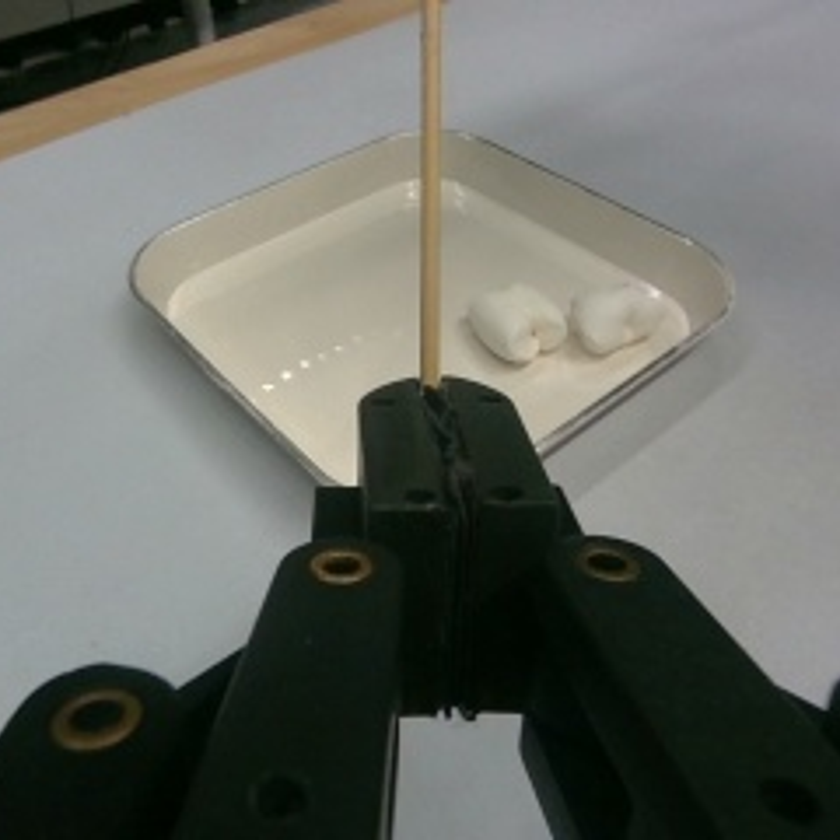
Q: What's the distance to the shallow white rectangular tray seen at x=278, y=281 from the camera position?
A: 27 centimeters
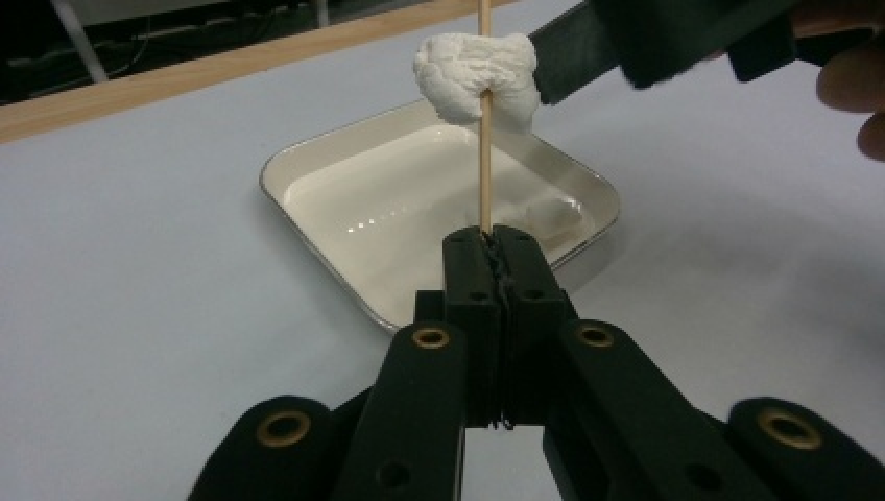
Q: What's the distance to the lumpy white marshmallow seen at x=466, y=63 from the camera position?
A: 13 centimeters
